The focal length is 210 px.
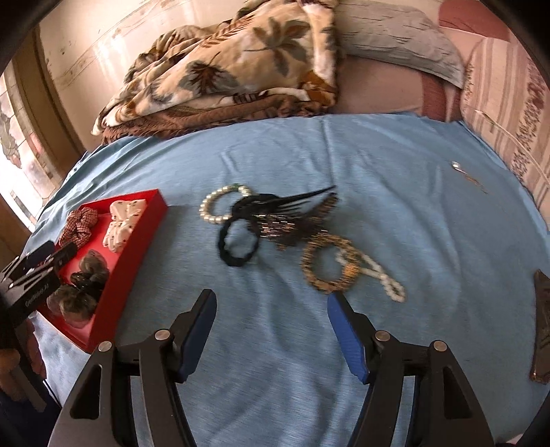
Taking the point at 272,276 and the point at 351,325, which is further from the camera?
the point at 272,276

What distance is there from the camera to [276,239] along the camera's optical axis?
207 millimetres

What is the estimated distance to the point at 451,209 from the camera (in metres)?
0.203

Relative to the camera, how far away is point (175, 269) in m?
0.220

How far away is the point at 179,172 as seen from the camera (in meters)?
0.349

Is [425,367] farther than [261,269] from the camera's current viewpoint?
No

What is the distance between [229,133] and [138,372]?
46.0 centimetres

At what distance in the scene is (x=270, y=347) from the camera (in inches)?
6.14

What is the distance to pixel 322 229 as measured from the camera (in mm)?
209

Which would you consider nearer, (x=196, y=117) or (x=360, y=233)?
(x=360, y=233)

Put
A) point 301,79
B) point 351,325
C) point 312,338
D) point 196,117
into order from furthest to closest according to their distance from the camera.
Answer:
point 196,117 → point 301,79 → point 312,338 → point 351,325

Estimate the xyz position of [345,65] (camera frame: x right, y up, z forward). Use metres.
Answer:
(0.177, 0.408, 0.355)

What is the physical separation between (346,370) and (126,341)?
0.216 meters

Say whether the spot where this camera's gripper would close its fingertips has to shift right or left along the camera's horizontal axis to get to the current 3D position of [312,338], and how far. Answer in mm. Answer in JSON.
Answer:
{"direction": "right", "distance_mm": 33}

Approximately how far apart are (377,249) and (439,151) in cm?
28.9

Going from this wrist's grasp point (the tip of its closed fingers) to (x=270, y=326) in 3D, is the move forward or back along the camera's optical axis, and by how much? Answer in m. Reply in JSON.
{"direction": "forward", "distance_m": 0.039}

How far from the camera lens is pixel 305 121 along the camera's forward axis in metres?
0.407

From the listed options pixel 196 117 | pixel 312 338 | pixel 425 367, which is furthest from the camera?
pixel 196 117

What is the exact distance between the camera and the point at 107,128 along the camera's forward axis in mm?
543

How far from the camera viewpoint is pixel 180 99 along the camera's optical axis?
399 mm

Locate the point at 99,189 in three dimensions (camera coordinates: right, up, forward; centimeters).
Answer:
(-41.5, 11.6, 37.5)

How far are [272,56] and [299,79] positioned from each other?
91 mm

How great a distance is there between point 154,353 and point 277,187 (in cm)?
25.0

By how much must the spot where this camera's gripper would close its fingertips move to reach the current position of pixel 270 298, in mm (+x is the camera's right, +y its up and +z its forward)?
(-2, -19, 56)

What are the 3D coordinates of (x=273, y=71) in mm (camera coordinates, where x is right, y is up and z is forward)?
(6, 369, 363)

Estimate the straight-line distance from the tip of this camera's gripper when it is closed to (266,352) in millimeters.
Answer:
62

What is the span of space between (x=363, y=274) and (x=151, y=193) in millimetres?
293
